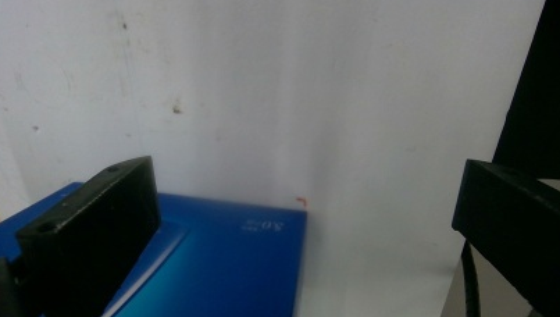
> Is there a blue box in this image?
yes
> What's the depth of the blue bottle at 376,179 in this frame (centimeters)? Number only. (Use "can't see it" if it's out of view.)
can't see it
